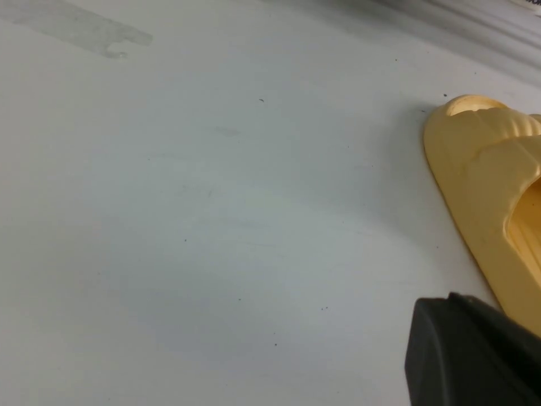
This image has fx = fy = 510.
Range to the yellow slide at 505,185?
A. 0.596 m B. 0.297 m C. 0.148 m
B
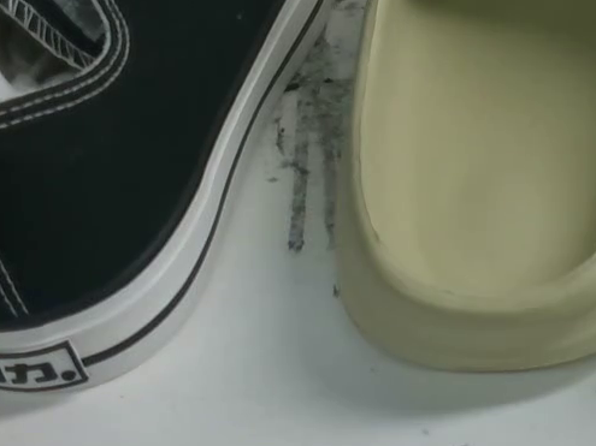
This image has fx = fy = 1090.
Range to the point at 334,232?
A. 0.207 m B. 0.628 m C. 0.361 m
C
